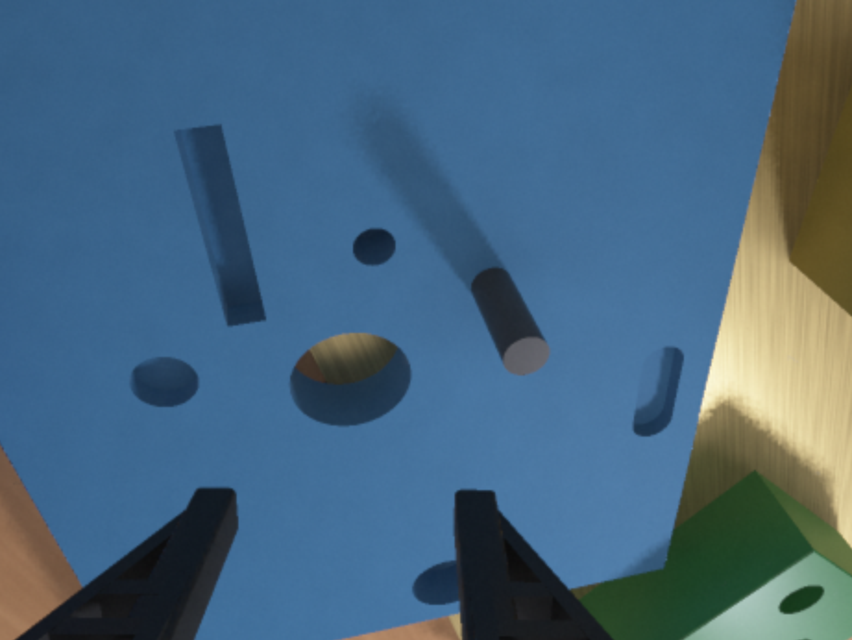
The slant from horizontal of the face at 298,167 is 0 degrees.
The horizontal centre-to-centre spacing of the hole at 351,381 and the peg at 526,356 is 3.5 cm.
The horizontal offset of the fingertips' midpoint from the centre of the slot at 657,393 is 8.2 cm.
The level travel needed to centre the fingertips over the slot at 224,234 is 2.6 cm.
